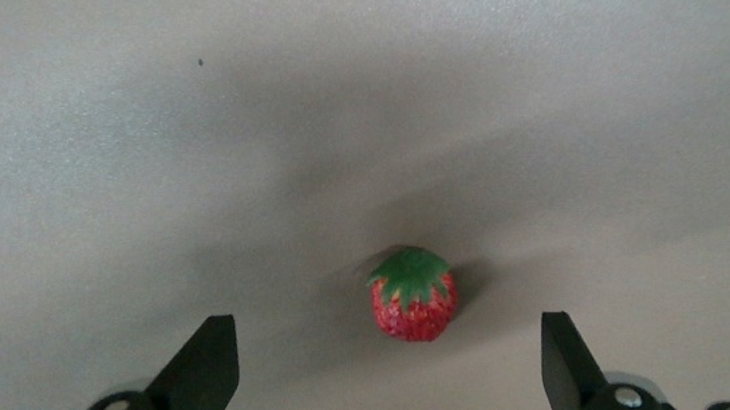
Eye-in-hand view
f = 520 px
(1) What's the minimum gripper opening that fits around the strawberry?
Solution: 2.9 centimetres
